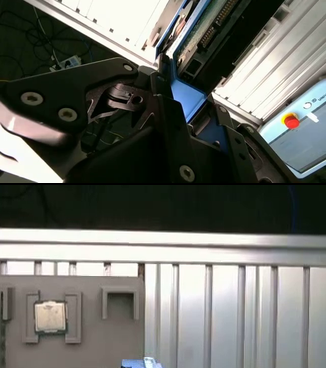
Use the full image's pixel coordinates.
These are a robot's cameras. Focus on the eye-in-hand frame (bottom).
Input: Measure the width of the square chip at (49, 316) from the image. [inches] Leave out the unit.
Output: 1.3
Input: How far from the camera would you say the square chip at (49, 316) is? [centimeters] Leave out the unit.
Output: 43.4
